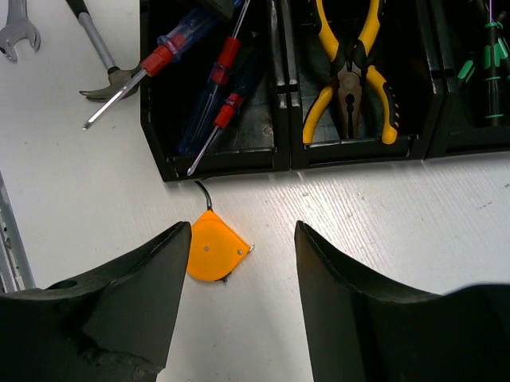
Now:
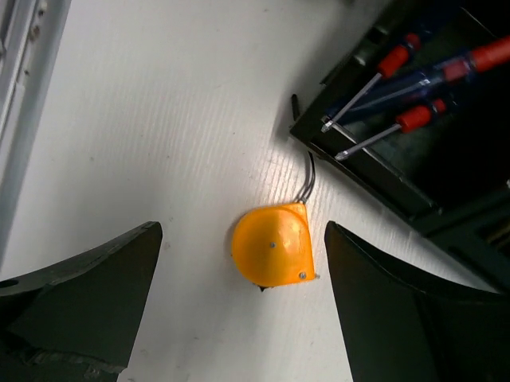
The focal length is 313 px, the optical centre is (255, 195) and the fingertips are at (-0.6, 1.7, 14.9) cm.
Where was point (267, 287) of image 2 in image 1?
[225, 276]
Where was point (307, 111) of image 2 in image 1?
[157, 164]
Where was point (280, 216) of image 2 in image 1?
[200, 228]
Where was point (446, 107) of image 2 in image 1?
[238, 94]
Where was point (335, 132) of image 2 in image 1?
[182, 160]
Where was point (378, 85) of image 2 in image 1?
[189, 117]
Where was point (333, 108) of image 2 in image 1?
[168, 150]
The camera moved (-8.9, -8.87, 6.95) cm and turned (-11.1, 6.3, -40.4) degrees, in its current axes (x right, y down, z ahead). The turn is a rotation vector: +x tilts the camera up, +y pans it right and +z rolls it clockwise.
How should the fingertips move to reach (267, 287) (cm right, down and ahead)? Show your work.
Match in image 1: (225, 276)
Lens distortion: small
Without the rotation = (225, 276) rotated by (11.1, -6.3, 40.4) degrees = (168, 169)
Parallax in y = 169 - 287 = -118 px
Pixels from centre = 169 - 195 = -26 px
Depth = (focal length × move down - pixels from centre × move ahead) / parallax = (313 × (-8.87) - (-26) × 6.95) / (-118) = (-2776.31 - (-180.7)) / (-118) = -2595.61 / (-118) = 22.0 cm
Right of the camera = (x - centre x) × depth / focal length = (267 - 255) × 22.0 / 313 = 0.8 cm
Down from the camera = (y - centre y) × depth / focal length = (287 - 195) × 22.0 / 313 = 6.5 cm
From the fingertips = (right, down, depth) - fingertips = (0.8, 6.5, 22.0) - (-0.6, 1.7, 14.9) = (1.4, 4.8, 7.1) cm
Between the fingers? no
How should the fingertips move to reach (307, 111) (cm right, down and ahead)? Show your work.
Match in image 1: (157, 164)
Lens distortion: small
Without the rotation = (157, 164) rotated by (11.1, -6.3, 40.4) degrees = (184, 28)
Parallax in x = 184 - 307 = -123 px
Pixels from centre = 184 - 255 = -71 px
Depth = (focal length × move right - pixels from centre × move ahead) / parallax = (313 × (-8.9) - (-71) × 6.95) / (-123) = (-2785.7 - (-493.45)) / (-123) = -2292.25 / (-123) = 18.6 cm
Right of the camera = (x - centre x) × depth / focal length = (307 - 255) × 18.6 / 313 = 3.1 cm
Down from the camera = (y - centre y) × depth / focal length = (111 - 195) × 18.6 / 313 = -5.0 cm
From the fingertips = (right, down, depth) - fingertips = (3.1, -5.0, 18.6) - (-0.6, 1.7, 14.9) = (3.7, -6.7, 3.7) cm
Between the fingers? no
